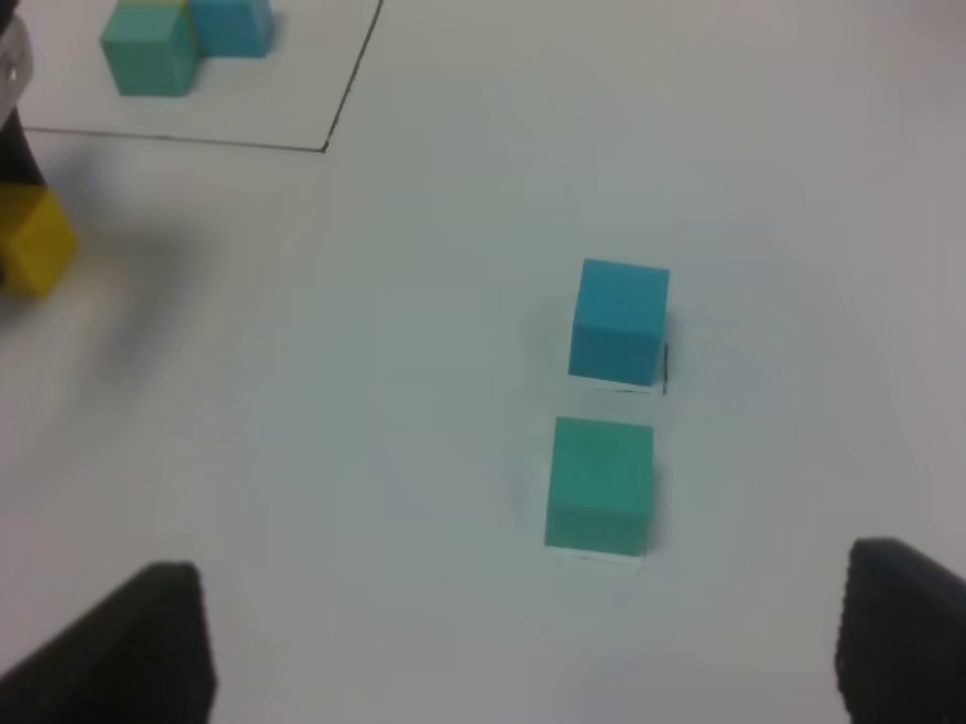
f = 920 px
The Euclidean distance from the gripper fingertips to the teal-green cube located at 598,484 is 10 in.
